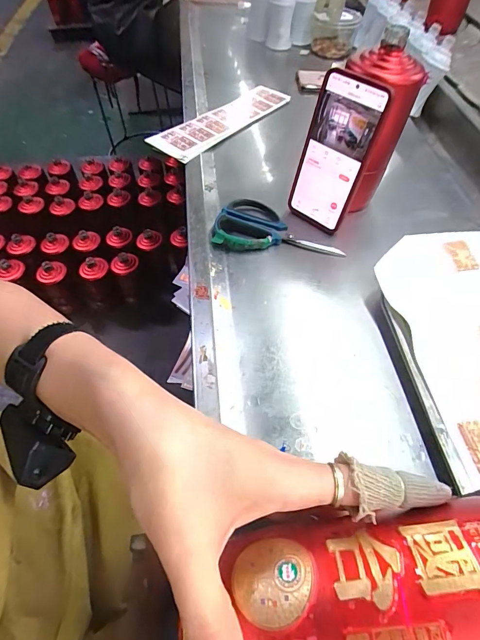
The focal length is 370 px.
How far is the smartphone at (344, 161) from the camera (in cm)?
43.3
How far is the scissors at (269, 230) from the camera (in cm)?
47.3
